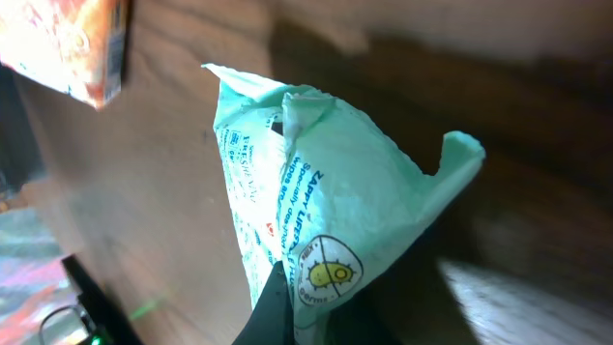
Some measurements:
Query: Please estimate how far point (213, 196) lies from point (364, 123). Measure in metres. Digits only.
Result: 0.106
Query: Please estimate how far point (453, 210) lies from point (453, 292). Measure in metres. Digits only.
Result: 0.026
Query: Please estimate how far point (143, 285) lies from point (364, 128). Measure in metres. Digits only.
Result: 0.316
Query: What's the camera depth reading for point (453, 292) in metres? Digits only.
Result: 0.088
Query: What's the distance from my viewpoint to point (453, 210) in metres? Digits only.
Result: 0.080
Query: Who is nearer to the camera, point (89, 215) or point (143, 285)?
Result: point (143, 285)
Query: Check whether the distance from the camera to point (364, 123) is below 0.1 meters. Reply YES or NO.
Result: YES
